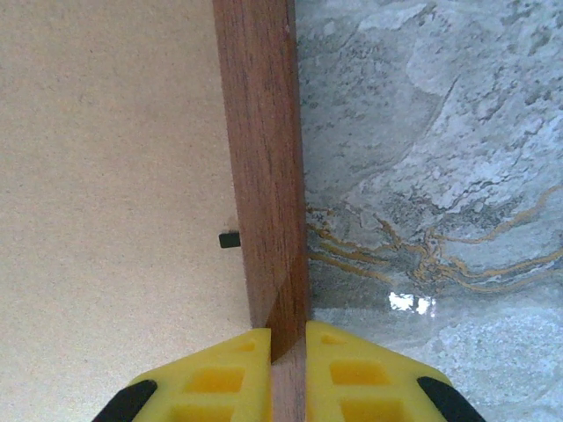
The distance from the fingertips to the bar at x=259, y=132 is 5.6 cm.
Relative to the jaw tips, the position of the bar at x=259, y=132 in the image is higher.
